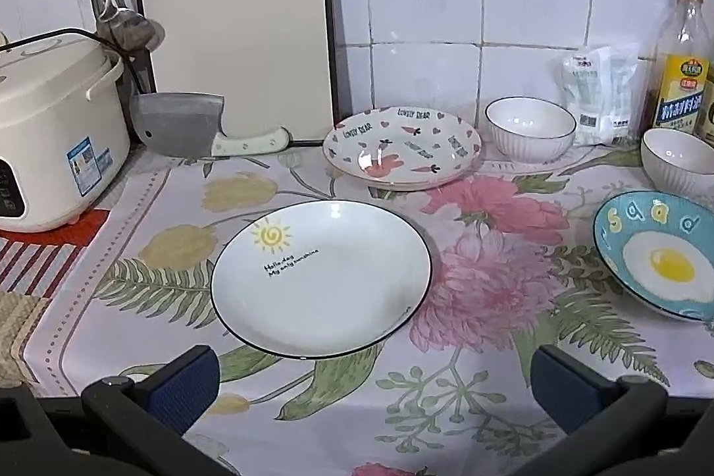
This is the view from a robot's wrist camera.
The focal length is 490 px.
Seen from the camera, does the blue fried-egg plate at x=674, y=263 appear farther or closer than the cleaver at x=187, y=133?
closer

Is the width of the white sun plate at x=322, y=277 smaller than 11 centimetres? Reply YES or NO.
NO

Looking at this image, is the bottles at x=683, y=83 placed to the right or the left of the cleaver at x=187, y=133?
right

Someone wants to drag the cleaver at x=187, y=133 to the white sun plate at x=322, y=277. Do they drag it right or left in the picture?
right

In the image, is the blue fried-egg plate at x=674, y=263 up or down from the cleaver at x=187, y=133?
down

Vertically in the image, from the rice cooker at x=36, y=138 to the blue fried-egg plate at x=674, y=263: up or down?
down

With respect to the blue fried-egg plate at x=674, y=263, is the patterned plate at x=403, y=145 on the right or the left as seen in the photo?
left

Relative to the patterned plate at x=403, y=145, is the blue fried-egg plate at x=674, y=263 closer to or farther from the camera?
closer

